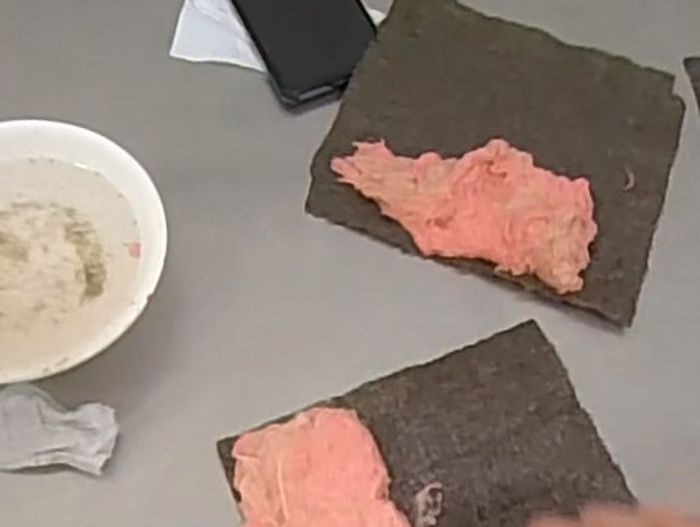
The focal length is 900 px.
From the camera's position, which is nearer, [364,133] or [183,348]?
[183,348]

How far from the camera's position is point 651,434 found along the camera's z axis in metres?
0.475

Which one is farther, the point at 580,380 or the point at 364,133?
the point at 364,133

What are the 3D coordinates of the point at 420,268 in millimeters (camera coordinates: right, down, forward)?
(40, 3, 513)

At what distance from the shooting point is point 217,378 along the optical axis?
1.538 ft

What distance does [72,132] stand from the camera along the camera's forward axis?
48.1 cm

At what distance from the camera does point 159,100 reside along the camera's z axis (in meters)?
0.552

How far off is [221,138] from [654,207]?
26.0 centimetres

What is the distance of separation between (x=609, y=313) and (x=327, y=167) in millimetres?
180

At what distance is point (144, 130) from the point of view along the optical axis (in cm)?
54.0

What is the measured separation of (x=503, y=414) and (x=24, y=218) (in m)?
0.275

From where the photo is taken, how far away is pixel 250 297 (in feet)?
1.612

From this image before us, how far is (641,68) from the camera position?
57.6 centimetres

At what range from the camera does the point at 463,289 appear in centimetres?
50.8

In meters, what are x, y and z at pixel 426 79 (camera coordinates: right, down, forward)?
(0.047, -0.113, 0.554)

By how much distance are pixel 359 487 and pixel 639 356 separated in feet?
0.560

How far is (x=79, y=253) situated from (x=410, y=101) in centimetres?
21.5

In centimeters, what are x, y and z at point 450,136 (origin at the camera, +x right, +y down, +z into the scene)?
(6.1, -7.6, 54.4)

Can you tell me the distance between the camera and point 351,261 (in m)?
0.510

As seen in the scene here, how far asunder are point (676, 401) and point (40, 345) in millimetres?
331

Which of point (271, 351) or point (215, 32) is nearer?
point (271, 351)
